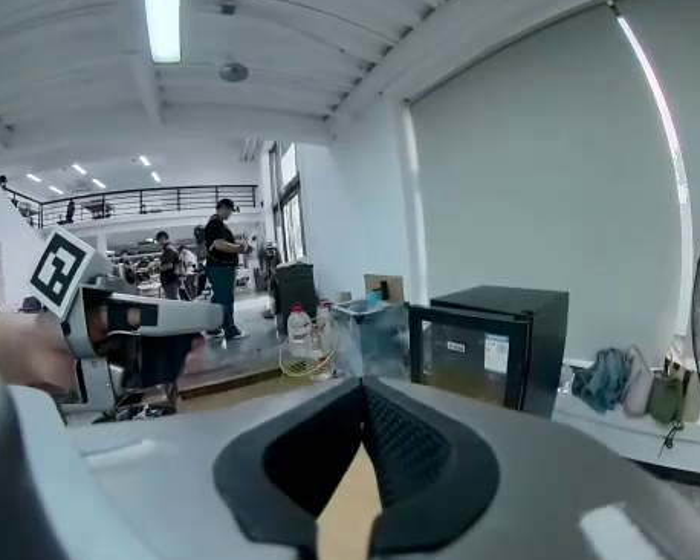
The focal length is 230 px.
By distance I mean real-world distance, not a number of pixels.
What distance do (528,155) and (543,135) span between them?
15.5 cm

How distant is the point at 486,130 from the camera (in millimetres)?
1256

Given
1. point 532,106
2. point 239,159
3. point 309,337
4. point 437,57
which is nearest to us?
point 532,106

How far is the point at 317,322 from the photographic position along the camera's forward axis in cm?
220.7

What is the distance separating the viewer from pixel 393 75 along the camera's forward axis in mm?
1525

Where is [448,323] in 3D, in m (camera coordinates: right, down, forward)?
(0.295, 0.134, 0.656)

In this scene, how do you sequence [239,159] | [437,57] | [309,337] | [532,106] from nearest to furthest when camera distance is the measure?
[532,106] → [437,57] → [309,337] → [239,159]

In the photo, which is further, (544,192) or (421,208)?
(421,208)

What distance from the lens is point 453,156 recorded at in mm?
1539

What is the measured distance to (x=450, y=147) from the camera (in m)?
1.543

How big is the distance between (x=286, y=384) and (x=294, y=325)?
2.104ft

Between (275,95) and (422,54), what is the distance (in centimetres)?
153.6

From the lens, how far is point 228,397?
73.35 inches

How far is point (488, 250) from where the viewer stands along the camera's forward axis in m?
1.454

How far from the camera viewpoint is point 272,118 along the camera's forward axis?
7.339ft

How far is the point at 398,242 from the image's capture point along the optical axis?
1972 millimetres

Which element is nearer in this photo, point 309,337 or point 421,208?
point 421,208

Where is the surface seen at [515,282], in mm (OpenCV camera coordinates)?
(1092, 28, 1318)

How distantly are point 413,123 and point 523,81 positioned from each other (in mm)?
1024

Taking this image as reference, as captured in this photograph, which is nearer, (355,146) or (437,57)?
(437,57)

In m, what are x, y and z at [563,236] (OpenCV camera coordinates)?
(1.224, -0.234, 1.013)

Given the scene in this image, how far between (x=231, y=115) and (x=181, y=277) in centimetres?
272.4

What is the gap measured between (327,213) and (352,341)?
6.258 ft
